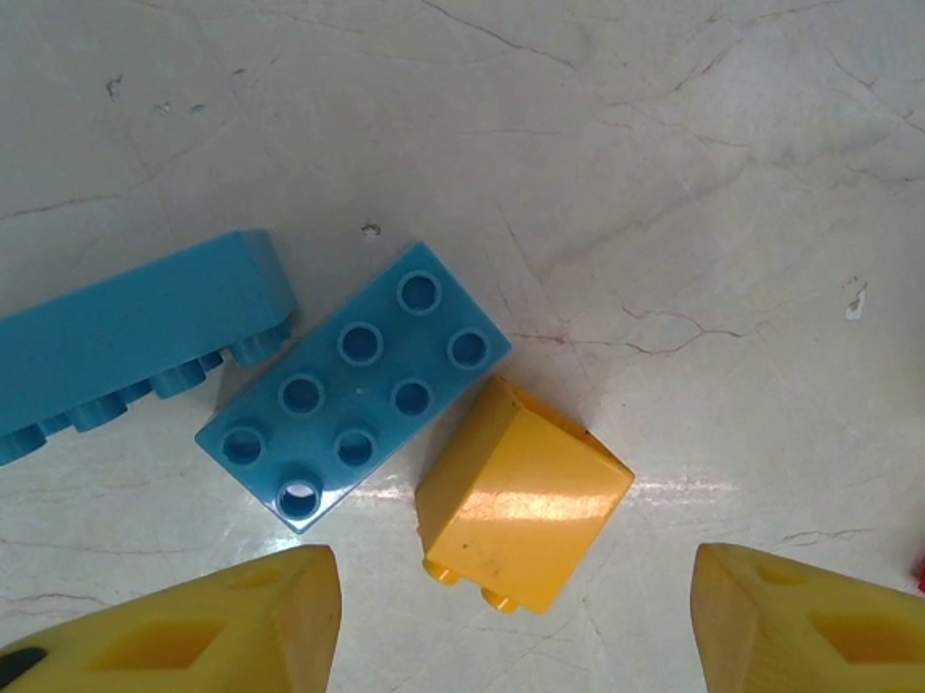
If this photo were rotated 90 degrees counterclockwise, would the blue studded lego seen at (357, 384) be above or below the yellow lego seen at (522, 499)?
Below.
To push the blue studded lego seen at (357, 384) toward the yellow lego seen at (522, 499), which side of the blue studded lego seen at (357, 384) does my hand go on, left or right, from the camera's view?
Left.
Which side edge of the image, right or left, would the long light-blue lego seen at (130, 337) reach if pushed sideways along the longest route out?
Right.
